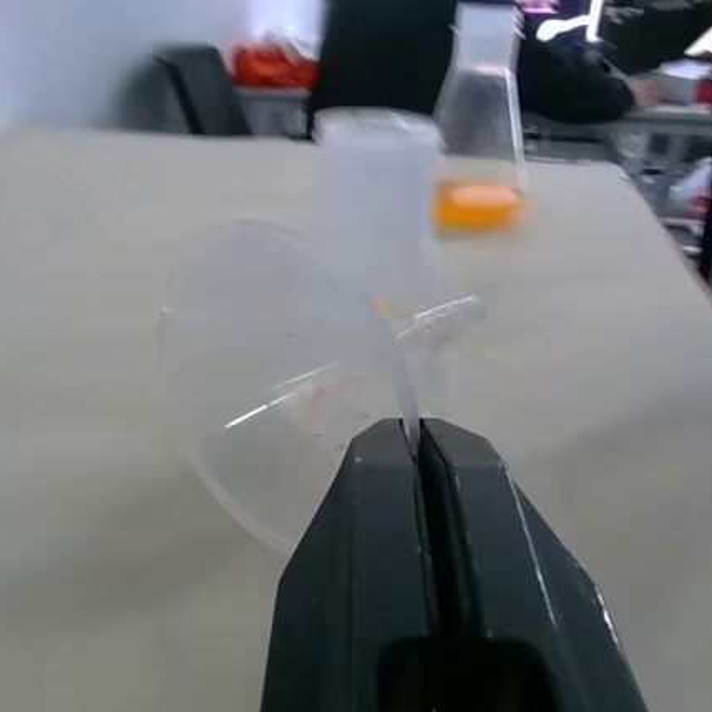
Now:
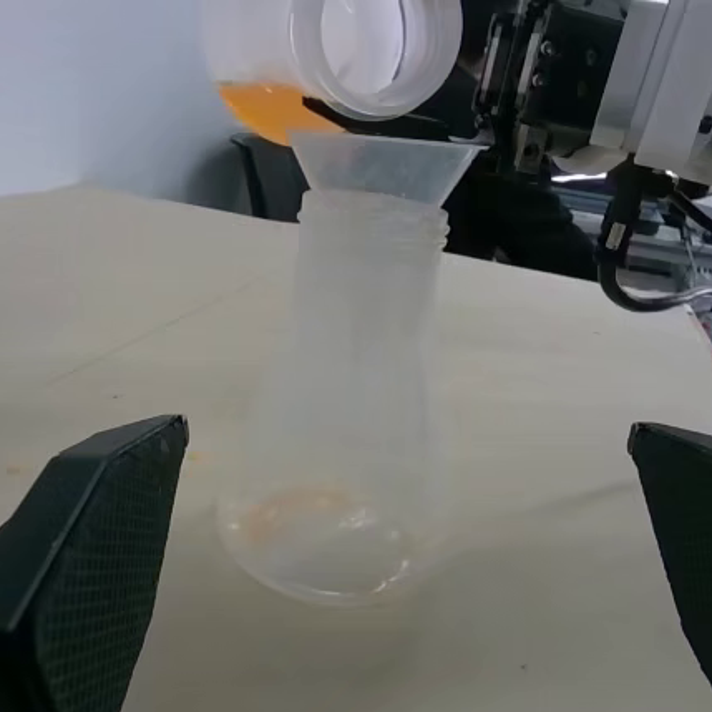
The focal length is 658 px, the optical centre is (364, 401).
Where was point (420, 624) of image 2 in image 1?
hidden
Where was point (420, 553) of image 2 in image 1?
hidden
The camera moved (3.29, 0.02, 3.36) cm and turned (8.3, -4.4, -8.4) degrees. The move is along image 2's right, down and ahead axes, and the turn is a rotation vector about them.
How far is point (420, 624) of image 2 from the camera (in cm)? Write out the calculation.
Match in image 1: hidden, so can't triangulate
Estimated depth ≈ 22.8 cm
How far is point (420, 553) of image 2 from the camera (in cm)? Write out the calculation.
Match in image 1: hidden, so can't triangulate
Estimated depth ≈ 25.8 cm
